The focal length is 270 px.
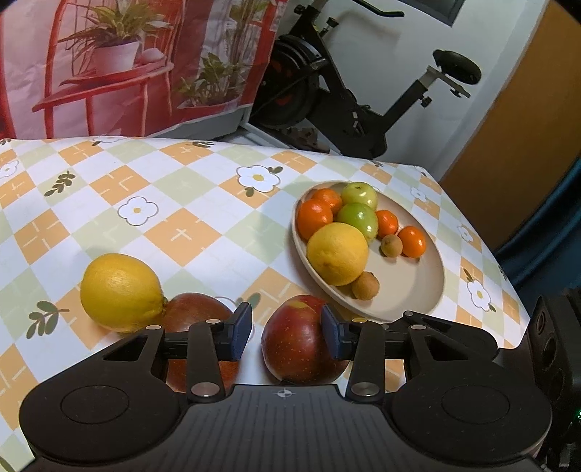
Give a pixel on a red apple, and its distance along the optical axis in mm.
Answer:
(196, 312), 147 mm

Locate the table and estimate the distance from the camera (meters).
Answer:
(174, 203), 0.273 meters

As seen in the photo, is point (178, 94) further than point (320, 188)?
Yes

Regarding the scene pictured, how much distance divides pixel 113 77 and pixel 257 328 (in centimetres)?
75.3

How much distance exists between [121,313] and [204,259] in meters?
0.104

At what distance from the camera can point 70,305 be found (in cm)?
16.9

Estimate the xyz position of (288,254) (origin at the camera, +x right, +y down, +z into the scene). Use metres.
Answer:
(0.003, 0.009, 0.276)

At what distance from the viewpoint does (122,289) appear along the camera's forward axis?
0.150m

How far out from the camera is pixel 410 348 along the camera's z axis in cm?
8.5

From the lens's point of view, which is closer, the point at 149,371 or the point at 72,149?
the point at 149,371

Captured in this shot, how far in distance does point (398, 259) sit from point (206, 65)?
91.3 cm

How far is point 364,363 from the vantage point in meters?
0.073

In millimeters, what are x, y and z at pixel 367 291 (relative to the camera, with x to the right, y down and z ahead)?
(76, 43, 243)

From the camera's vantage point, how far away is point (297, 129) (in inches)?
55.62

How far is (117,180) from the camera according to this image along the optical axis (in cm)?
26.7

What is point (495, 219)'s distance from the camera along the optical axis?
69.5cm

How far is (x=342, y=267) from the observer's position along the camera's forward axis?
225mm

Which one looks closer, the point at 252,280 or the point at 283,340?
the point at 283,340

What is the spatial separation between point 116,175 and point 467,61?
1.075 meters
